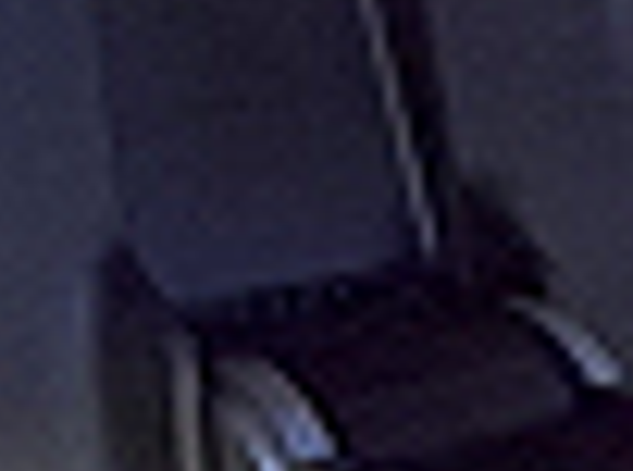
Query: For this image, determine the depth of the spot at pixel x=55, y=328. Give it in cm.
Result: It's 46 centimeters away.
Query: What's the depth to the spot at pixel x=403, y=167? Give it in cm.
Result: The depth is 61 centimeters.
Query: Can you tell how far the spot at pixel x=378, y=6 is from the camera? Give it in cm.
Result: Looks like 60 centimeters.
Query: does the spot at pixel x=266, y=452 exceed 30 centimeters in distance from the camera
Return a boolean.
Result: True
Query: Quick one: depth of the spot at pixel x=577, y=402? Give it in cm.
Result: Somewhere near 49 centimeters.
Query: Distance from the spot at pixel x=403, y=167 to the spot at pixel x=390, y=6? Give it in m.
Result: 0.08 meters or so.
